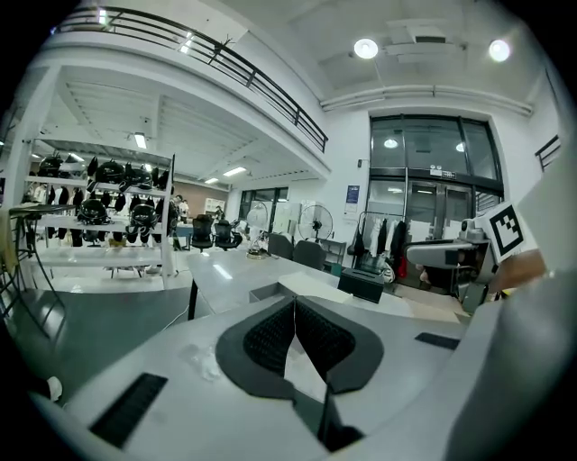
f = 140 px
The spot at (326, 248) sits 3.3 m from the camera.
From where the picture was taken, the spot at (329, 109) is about 3.2 m away.
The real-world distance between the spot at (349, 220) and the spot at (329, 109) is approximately 3.5 m.
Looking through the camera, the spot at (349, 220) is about 3.1 m away.
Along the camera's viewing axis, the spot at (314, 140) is 3.1 m out.
